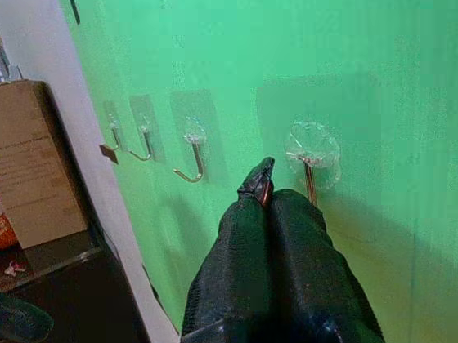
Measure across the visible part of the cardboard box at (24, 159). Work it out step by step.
True span ≈ 39.3 cm
Edges: (1, 84), (50, 239)
Apparent span = sqrt((50 - 1)^2 + (239 - 84)^2) = 163 px
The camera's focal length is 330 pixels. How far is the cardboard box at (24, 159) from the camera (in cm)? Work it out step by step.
Distance from the camera = focal length * true span / apparent span = 330 * 39.3 / 163 = 79.6 cm
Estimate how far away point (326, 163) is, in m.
0.113
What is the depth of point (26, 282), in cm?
72.7
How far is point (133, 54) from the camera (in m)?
0.236
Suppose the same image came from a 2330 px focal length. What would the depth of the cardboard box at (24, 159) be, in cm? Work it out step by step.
Distance from the camera = focal length * true span / apparent span = 2330 * 39.3 / 163 = 561.8 cm
